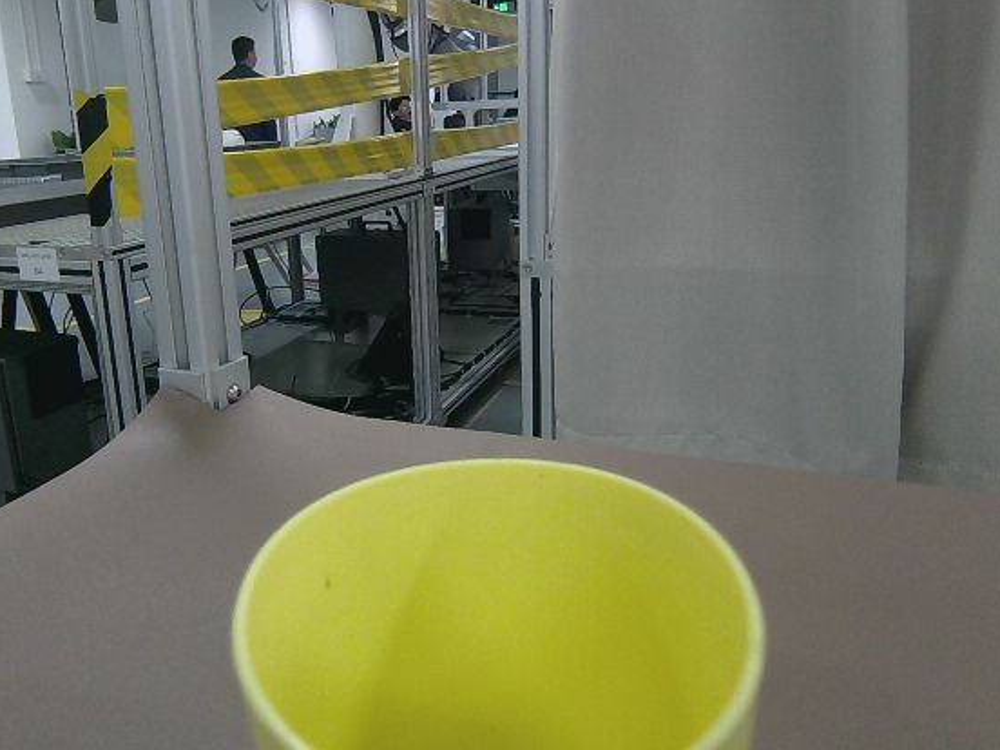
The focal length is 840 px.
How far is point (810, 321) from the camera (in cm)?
82.8
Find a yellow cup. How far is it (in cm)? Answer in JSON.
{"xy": [520, 604], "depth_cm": 15.3}
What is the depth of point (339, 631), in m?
0.14
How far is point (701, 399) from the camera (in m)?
0.91
